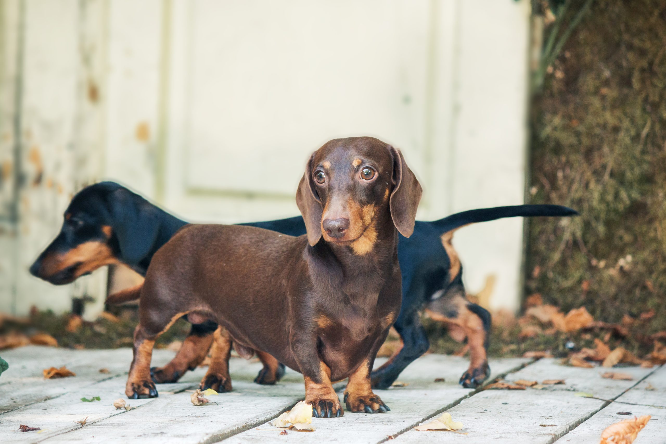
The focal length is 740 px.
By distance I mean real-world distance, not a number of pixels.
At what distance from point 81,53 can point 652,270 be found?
3802 mm

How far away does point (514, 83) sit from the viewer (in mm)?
4664

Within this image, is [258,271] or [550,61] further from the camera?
[550,61]

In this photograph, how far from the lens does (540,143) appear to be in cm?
480

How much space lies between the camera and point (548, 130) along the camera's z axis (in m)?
4.72

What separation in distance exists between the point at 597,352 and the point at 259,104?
8.17 feet

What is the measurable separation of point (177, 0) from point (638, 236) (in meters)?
3.26

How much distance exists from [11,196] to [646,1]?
4.12m

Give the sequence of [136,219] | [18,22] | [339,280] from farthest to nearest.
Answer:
1. [18,22]
2. [136,219]
3. [339,280]

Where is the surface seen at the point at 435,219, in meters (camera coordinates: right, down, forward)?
(0.66, -0.02, 4.75)

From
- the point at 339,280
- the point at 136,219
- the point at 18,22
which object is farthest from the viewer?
the point at 18,22

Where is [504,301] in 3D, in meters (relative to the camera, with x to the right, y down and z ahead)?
(1.08, 0.50, 4.64)

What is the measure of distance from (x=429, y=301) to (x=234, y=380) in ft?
3.07

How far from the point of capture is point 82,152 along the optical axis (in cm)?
463

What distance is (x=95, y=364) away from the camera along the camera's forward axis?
3.55 metres

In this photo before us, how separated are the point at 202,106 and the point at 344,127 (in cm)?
91

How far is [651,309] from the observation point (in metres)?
4.46

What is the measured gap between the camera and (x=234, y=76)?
15.4 feet

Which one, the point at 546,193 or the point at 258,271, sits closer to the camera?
the point at 258,271

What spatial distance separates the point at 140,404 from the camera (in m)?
2.65

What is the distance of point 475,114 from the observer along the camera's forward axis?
4.68m

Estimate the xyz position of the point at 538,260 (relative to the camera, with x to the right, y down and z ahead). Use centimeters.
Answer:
(134, 25, 480)

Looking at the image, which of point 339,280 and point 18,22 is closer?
point 339,280
